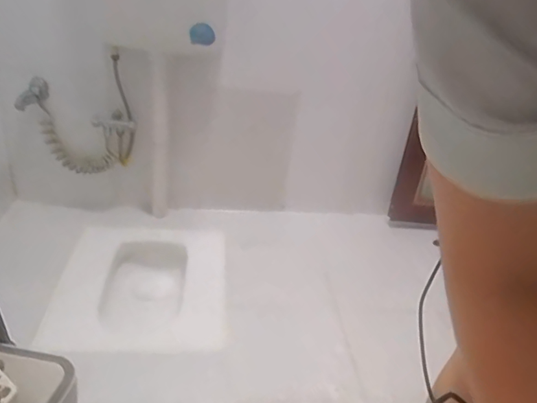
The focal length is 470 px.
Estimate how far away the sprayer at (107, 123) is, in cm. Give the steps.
Edge pixels: (14, 106), (118, 68)
Real span ≈ 31.9 cm
Span in the image = √((118 − 14)² + (106 − 68)²) = 111 px
Depth = focal length × real span / span in the image = 470 × 31.9 / 111 = 135.1 cm
